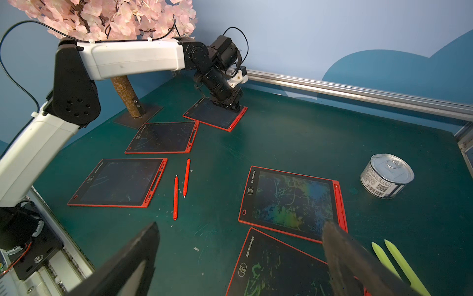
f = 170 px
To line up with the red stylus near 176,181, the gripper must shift left.
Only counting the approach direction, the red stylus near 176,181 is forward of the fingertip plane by thirty centimetres.
